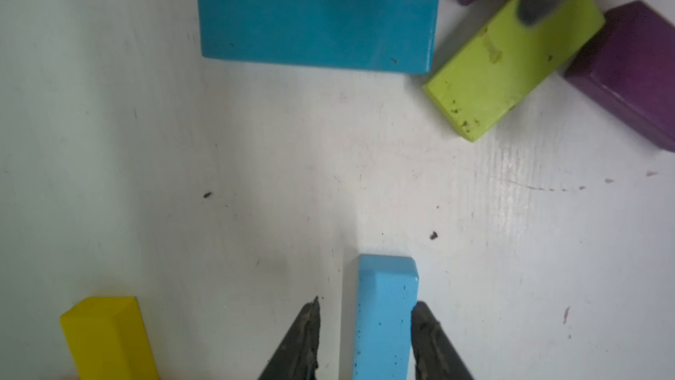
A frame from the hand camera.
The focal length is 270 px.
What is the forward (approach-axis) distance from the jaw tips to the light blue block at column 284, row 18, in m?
Measured along the approach axis, the fingertips are short of the light blue block at column 284, row 18 by 0.052 metres.
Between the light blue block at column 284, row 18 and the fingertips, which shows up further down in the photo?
In the photo, the fingertips appear further down.
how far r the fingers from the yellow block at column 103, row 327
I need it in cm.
The gap between the jaw tips and the yellow block at column 103, row 327 is about 14.8 centimetres.
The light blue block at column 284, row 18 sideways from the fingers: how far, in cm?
The left/right gap between the gripper fingers and the light blue block at column 284, row 18 measures 3.1 centimetres to the left.
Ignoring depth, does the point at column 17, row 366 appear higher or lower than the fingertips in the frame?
In the frame, the point at column 17, row 366 appears lower than the fingertips.
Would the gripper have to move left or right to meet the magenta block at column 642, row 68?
From the hand's current position, the magenta block at column 642, row 68 is to the right.
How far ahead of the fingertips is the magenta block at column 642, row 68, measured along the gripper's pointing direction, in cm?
The fingertips would draw even with the magenta block at column 642, row 68 after a forward move of 4.2 centimetres.
